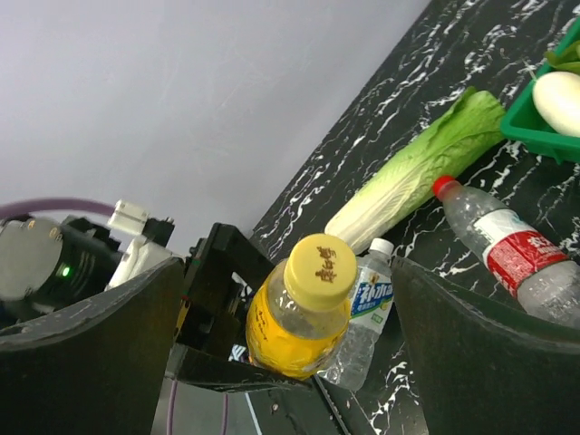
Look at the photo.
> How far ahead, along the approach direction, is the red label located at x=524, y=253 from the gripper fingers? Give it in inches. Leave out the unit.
4.4
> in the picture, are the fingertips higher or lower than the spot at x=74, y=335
Higher.
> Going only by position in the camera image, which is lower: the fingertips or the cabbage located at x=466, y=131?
The fingertips.
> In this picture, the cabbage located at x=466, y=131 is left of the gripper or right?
right
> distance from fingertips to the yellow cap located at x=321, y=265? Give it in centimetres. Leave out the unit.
1.3
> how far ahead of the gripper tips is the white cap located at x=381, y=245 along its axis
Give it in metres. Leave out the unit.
0.207
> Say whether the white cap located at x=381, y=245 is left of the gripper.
No.
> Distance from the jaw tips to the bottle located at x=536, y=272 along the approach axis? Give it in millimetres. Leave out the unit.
89
